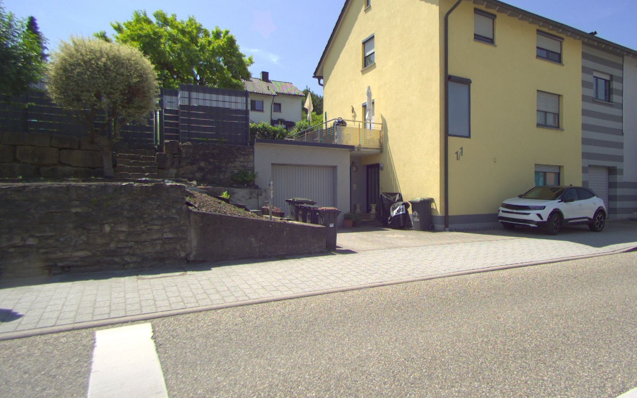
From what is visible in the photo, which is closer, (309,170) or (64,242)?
(64,242)

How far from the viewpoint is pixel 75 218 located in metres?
5.86

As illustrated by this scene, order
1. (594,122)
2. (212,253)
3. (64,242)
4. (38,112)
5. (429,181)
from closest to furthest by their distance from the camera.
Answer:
(64,242), (212,253), (38,112), (429,181), (594,122)

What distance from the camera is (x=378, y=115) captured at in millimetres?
14934

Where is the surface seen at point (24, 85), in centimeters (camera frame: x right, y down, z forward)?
(-643, -239, 831)

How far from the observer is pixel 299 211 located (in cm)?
922

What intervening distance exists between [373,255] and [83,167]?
8044 mm

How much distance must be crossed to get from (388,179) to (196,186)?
7799 millimetres

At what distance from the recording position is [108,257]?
605 cm

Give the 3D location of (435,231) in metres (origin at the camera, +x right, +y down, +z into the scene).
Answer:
(3.69, 0.97, 11.42)

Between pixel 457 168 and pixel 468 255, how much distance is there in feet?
18.0

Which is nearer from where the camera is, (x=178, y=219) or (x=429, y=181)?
(x=178, y=219)

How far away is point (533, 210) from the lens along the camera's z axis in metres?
11.3

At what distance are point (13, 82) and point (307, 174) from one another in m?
7.96

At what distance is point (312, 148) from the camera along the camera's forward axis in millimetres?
12776

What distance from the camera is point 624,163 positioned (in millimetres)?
17568

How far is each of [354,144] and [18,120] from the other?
1024cm

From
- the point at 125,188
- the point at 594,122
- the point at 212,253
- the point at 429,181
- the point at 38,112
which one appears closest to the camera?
the point at 125,188

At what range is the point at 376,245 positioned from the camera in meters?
8.63

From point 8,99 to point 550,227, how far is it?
589 inches

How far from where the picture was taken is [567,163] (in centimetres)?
1545

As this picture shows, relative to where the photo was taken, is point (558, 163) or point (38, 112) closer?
point (38, 112)

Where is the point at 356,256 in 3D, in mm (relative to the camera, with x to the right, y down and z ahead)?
(781, 1119, 7401)
